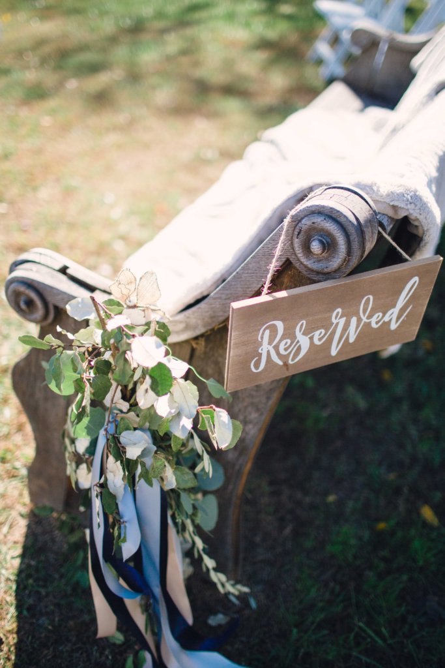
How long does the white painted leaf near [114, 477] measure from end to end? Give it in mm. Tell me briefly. Roughly 61 mm.
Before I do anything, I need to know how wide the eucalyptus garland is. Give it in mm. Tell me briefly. About 211 mm.
